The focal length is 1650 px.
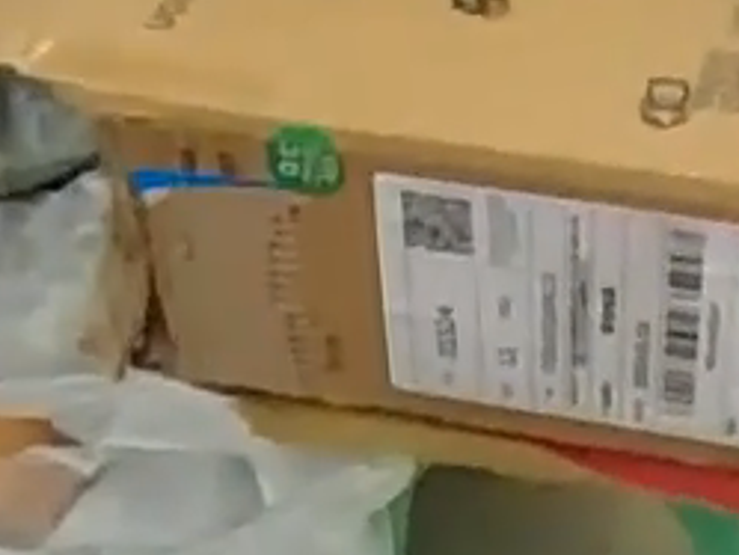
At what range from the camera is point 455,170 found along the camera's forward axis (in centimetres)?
56.1

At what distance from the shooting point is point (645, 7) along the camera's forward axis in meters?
0.608

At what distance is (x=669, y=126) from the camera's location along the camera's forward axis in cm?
55.5

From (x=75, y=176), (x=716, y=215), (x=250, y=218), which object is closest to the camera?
(x=716, y=215)

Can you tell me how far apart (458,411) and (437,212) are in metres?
0.100

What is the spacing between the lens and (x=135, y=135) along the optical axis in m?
0.593

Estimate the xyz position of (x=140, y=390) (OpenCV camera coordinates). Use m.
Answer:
(-0.104, 0.052, 0.798)

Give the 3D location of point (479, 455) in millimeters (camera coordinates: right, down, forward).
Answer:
(45, 72, 671)

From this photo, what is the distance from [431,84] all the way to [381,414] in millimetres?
147

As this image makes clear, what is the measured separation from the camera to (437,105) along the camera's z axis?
56.6 centimetres

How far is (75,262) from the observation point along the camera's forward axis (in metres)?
0.915

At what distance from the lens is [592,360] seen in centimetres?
59.6

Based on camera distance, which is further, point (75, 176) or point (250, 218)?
point (75, 176)

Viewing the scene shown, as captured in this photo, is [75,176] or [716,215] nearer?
[716,215]

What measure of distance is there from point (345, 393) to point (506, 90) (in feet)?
0.466

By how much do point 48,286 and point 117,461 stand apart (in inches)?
4.81

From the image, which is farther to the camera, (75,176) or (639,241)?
(75,176)

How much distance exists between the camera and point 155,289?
643 mm

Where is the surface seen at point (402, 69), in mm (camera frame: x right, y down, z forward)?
(12, -73, 583)

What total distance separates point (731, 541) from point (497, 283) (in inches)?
8.20

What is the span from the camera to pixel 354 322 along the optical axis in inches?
24.43

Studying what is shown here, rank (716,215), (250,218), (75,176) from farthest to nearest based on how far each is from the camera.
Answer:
(75,176), (250,218), (716,215)

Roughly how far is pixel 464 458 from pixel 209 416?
0.153m
